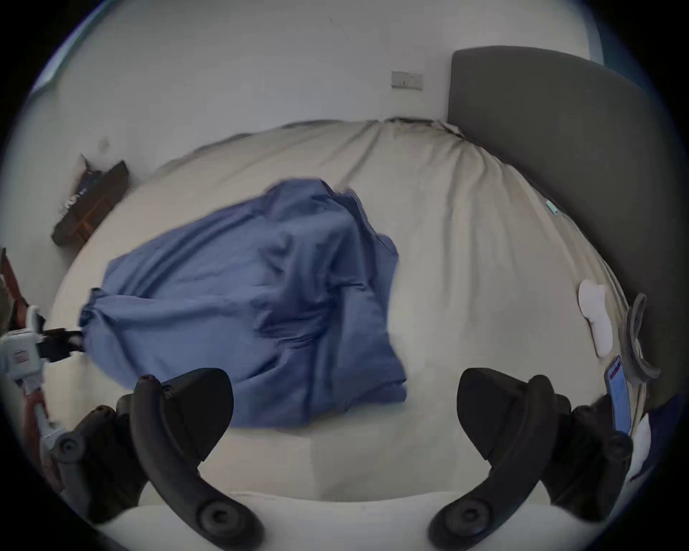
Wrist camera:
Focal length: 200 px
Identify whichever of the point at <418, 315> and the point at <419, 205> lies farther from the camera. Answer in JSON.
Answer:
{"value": "point at <419, 205>"}
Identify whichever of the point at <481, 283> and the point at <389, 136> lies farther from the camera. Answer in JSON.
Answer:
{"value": "point at <389, 136>"}
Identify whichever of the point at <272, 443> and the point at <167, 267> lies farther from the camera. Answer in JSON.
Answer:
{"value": "point at <167, 267>"}
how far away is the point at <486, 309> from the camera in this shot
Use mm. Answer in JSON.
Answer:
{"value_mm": 193}
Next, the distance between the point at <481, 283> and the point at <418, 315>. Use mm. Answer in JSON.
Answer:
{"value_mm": 101}
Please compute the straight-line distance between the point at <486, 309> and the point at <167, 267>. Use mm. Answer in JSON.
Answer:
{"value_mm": 456}
